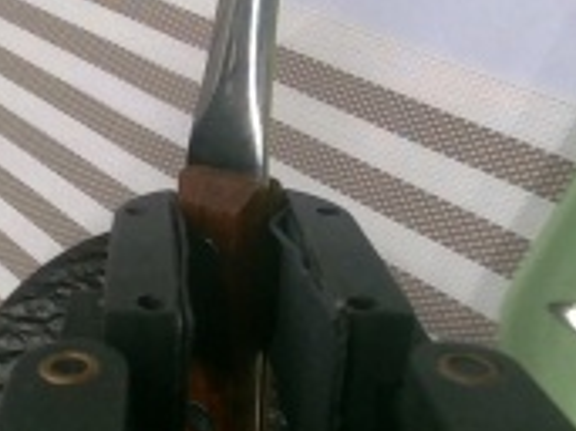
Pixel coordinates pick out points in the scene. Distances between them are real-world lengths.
The segment joining pixel (550,247) and pixel (547,237) has a length of 0.3 centimeters.
Of pixel (227,358) and pixel (335,156), the more remote from the camera is pixel (335,156).
In camera coordinates, pixel (550,247) has a depth of 18.8 centimeters.
